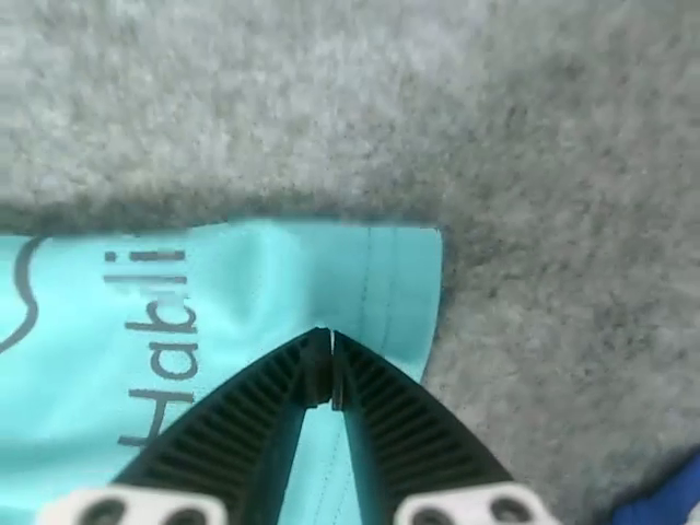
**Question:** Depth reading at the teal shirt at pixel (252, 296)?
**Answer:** Around 128 millimeters.

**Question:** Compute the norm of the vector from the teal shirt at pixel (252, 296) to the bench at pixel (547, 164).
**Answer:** Around 83 millimeters.

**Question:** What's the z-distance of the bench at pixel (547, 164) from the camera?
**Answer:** Around 127 millimeters.

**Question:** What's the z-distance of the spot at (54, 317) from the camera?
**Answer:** Around 128 millimeters.

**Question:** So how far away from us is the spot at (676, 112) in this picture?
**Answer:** Around 124 millimeters.

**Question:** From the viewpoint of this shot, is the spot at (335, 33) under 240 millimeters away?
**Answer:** Yep.

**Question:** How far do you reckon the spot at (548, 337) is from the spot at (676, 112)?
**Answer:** Around 67 millimeters.

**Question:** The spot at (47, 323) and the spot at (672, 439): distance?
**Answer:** Around 184 millimeters.

